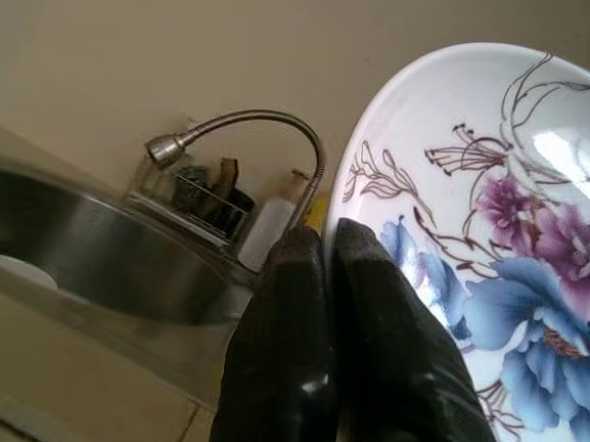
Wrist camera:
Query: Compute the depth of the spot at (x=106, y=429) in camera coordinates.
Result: approximately 19.6 cm
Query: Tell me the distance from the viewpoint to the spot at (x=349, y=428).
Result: approximately 6.8 cm
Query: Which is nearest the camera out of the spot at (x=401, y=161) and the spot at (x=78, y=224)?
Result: the spot at (x=401, y=161)
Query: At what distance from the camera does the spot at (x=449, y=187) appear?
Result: approximately 14.2 cm
